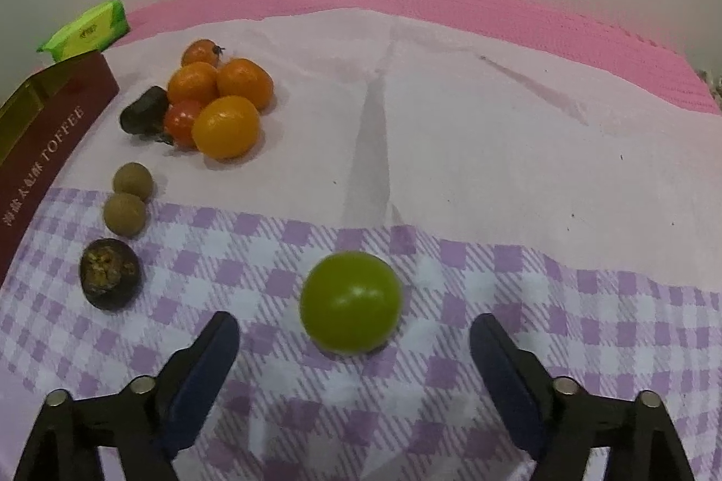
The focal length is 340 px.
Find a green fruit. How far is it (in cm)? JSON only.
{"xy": [351, 301], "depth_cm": 10.6}
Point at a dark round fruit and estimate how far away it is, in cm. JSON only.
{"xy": [110, 274], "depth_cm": 12.8}
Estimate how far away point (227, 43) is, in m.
0.279
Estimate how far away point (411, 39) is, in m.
0.251
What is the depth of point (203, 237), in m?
0.158
